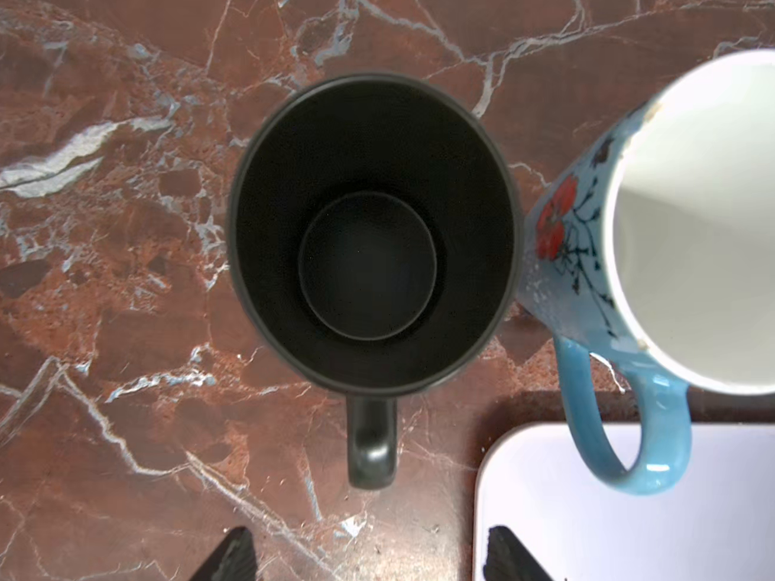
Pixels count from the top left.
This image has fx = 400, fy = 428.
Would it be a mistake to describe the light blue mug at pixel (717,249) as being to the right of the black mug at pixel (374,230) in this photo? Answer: no
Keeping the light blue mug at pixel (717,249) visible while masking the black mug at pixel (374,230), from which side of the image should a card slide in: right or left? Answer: left
